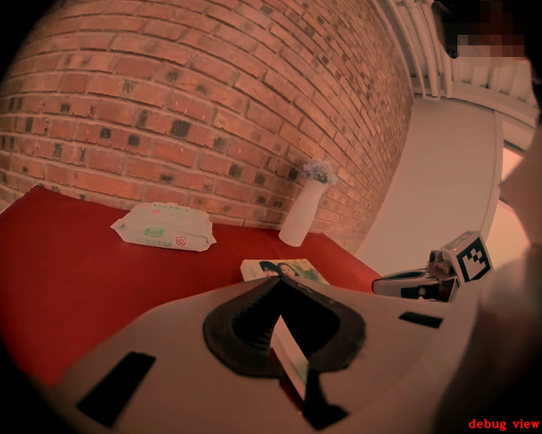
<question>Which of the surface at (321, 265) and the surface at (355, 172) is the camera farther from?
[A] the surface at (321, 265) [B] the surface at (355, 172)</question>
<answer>[B] the surface at (355, 172)</answer>
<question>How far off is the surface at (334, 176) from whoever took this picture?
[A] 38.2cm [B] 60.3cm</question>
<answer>[A] 38.2cm</answer>
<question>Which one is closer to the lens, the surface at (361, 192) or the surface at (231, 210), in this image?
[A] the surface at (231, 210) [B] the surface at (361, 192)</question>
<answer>[A] the surface at (231, 210)</answer>
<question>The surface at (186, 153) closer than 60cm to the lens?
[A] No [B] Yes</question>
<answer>[B] Yes</answer>
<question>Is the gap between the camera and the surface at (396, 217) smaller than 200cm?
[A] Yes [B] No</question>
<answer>[A] Yes</answer>
